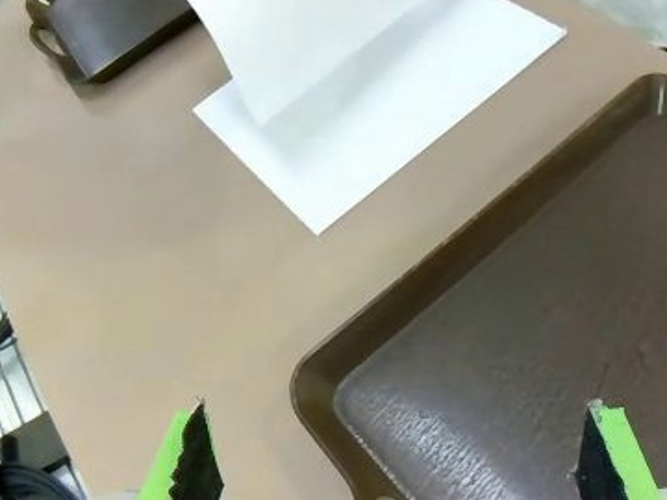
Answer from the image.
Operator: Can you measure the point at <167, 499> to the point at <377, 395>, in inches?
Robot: 13.1in
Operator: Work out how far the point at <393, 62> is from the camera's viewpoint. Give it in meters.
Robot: 0.597m
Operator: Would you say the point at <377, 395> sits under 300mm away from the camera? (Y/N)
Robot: N
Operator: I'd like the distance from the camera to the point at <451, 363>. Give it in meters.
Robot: 0.431m
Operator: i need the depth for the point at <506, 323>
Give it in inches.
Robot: 17.1in
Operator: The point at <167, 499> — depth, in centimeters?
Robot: 10.8cm
